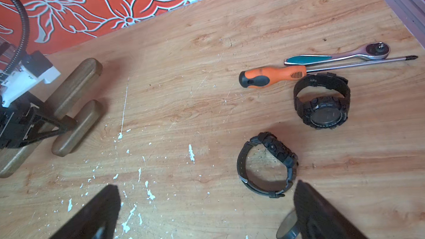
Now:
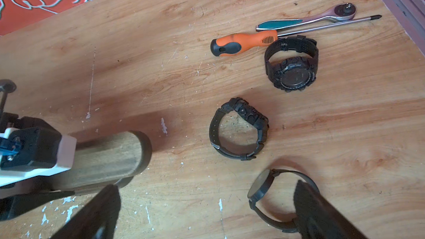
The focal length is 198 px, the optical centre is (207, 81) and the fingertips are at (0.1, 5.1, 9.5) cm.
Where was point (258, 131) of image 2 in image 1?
[288, 168]
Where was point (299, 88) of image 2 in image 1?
[330, 127]
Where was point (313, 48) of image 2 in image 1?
[345, 88]
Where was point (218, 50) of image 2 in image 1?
[246, 82]
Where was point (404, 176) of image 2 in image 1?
out of view
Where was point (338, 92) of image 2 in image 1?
[372, 134]
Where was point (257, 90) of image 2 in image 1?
[285, 124]
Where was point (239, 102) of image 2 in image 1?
[268, 138]
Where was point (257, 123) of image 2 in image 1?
[287, 161]
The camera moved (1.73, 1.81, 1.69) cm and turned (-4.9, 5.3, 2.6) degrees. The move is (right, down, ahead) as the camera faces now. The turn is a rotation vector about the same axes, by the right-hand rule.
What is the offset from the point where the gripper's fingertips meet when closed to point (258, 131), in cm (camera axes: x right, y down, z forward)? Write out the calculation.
Match in image 1: (288, 168)
Lens distortion: small, but non-square pixels can throw off triangulation
Estimated depth ~ 24.2 cm
Right of the camera ~ 6.2 cm
Down from the camera ~ 5.6 cm
Offset = (right, down, depth) - fingertips = (6.2, 5.6, 24.2) - (0.1, 5.1, 9.5) = (6.1, 0.5, 14.7) cm
Between the fingers? no
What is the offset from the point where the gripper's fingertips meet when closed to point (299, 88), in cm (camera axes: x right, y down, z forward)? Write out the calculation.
Match in image 1: (330, 127)
Lens distortion: small, but non-square pixels can throw off triangulation
Estimated depth ~ 27.8 cm
Right of the camera = (x - centre x) * depth / focal length = (299 - 207) * 27.8 / 198 = 12.9 cm
Down from the camera = (y - centre y) * depth / focal length = (88 - 81) * 27.8 / 198 = 1.0 cm
Offset = (right, down, depth) - fingertips = (12.9, 1.0, 27.8) - (0.1, 5.1, 9.5) = (12.8, -4.1, 18.3) cm
Between the fingers? no
